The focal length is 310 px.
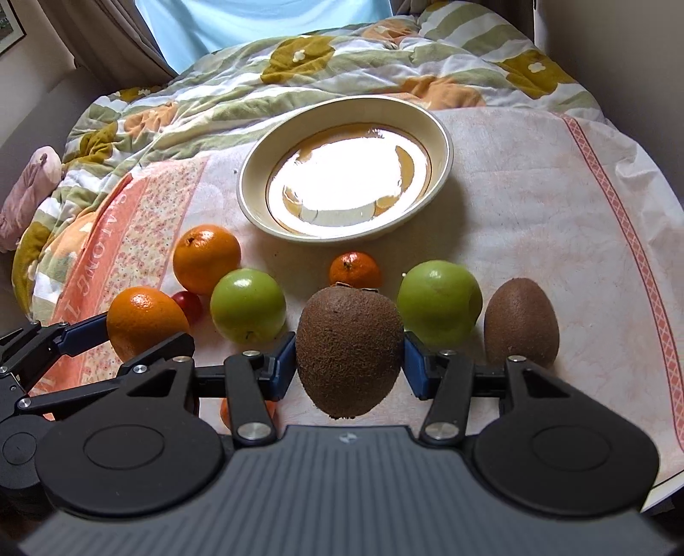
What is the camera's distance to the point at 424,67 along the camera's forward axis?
69.4cm

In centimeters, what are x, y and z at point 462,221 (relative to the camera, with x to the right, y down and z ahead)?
(9.7, -3.4, 25.2)

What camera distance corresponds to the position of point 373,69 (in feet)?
2.33

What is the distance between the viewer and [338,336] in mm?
117

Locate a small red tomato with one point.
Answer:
(187, 305)

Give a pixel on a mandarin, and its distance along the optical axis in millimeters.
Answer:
[354,269], 215 millimeters

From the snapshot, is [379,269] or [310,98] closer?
[379,269]

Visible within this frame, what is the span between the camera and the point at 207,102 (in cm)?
86.9

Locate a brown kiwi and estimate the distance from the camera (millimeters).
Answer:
(349, 351), 114 millimeters

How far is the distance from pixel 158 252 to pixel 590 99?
2.791 ft

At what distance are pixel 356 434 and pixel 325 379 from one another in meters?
0.06

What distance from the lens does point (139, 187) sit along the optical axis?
1.326 feet

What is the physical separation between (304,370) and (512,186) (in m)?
0.25

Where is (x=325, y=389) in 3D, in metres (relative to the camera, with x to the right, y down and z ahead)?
(-0.008, 0.048, 0.114)

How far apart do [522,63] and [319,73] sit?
1.880ft

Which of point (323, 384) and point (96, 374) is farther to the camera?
point (96, 374)

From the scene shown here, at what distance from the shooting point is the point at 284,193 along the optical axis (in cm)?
30.5

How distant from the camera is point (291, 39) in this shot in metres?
0.89

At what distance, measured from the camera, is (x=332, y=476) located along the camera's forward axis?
0.148 feet

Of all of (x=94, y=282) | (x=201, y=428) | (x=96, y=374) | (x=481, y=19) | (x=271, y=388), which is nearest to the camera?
(x=201, y=428)
